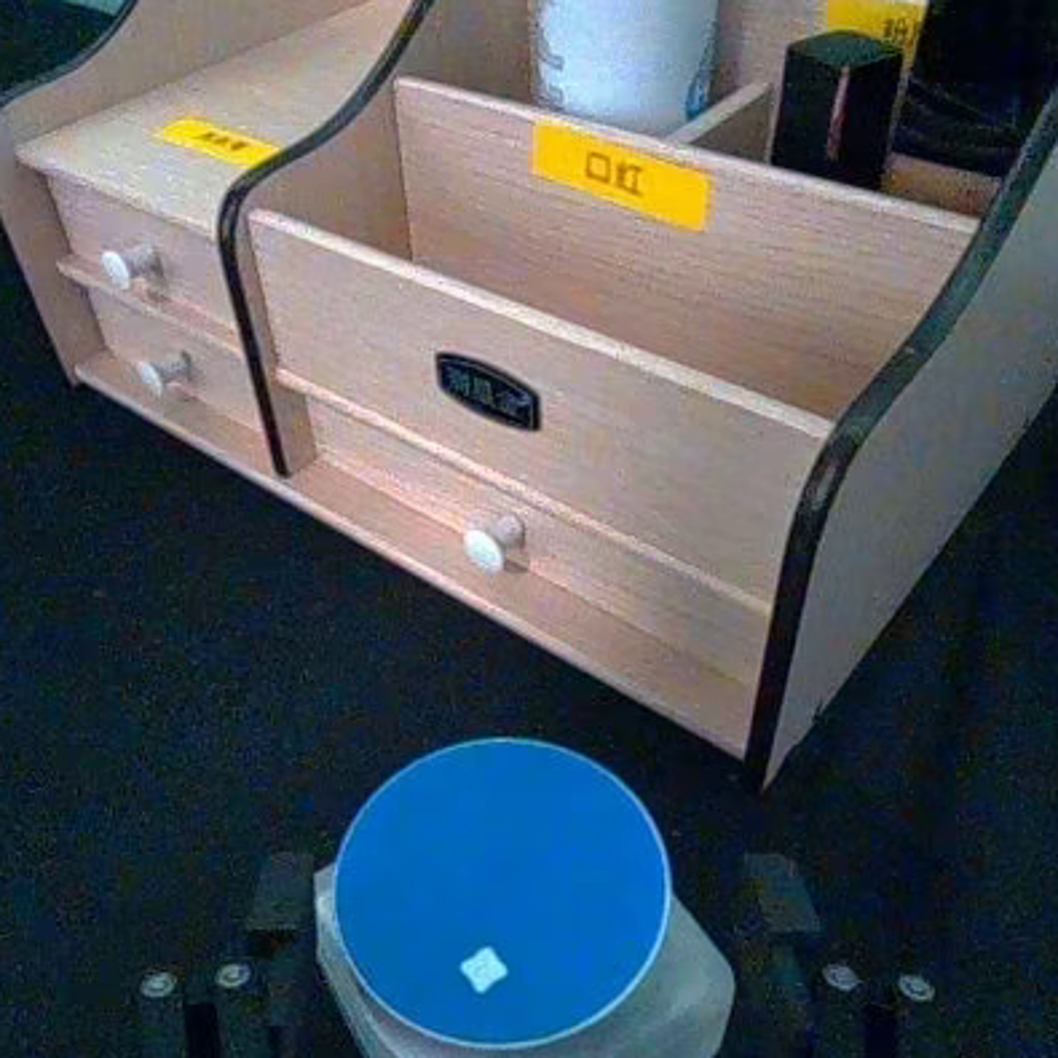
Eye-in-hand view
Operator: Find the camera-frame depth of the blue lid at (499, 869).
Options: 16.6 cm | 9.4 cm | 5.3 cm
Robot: 16.6 cm
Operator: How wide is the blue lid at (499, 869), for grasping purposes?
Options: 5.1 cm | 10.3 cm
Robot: 5.1 cm
